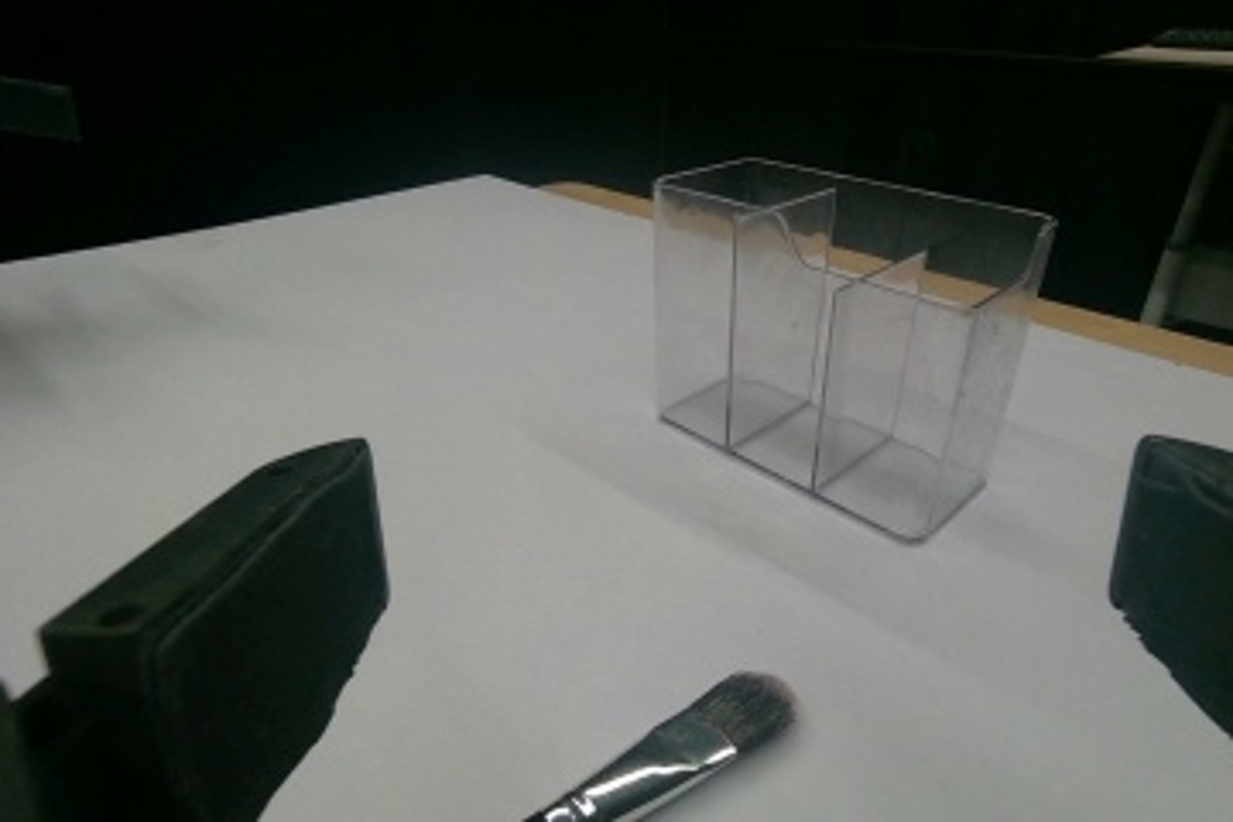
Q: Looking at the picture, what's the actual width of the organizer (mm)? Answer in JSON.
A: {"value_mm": 129}
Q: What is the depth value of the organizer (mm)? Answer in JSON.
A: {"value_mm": 227}
